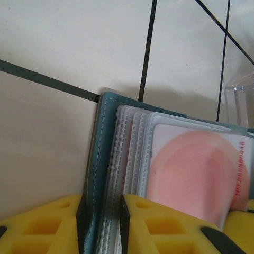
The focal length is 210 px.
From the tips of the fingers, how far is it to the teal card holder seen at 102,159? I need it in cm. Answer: Approximately 2.0cm.
